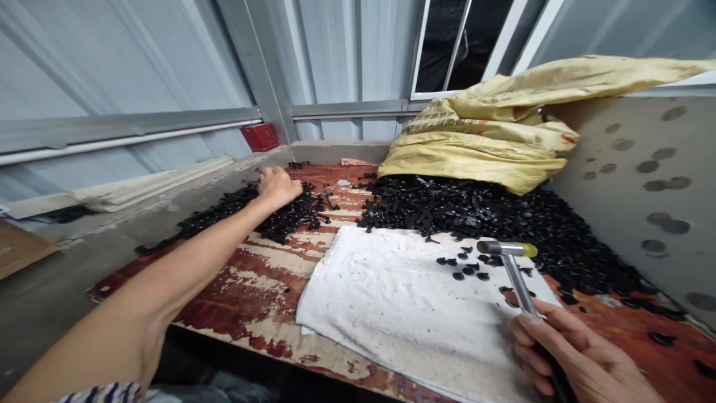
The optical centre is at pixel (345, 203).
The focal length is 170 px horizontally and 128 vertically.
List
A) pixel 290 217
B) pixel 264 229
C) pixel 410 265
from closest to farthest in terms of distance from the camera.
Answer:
1. pixel 410 265
2. pixel 264 229
3. pixel 290 217

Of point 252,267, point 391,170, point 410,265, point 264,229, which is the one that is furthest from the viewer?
point 391,170

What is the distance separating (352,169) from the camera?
790 millimetres

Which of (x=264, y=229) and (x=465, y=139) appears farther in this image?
(x=465, y=139)

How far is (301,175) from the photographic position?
2.488ft

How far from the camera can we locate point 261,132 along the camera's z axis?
746 millimetres

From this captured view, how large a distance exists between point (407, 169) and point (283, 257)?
44.5 centimetres

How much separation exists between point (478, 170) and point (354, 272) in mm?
403

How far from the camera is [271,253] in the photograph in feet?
1.230

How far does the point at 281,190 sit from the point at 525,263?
448 mm

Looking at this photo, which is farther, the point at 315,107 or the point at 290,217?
the point at 315,107

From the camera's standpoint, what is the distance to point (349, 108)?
79.2cm

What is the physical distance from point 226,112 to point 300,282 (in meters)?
0.822

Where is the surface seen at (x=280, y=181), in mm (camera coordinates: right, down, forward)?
(-121, -53, 322)

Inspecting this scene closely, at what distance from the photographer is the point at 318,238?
40.6cm

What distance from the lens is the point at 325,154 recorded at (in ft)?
2.802

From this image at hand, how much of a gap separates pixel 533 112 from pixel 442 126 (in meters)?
0.196

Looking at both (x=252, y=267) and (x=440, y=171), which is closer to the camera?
(x=252, y=267)

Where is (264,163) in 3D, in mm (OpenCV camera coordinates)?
(-328, -211, 699)

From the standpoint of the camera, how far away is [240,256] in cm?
37.3

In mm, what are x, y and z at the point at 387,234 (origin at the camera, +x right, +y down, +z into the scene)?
(91, 90, 376)

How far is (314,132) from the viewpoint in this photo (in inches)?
36.28

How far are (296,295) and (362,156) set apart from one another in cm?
73.5
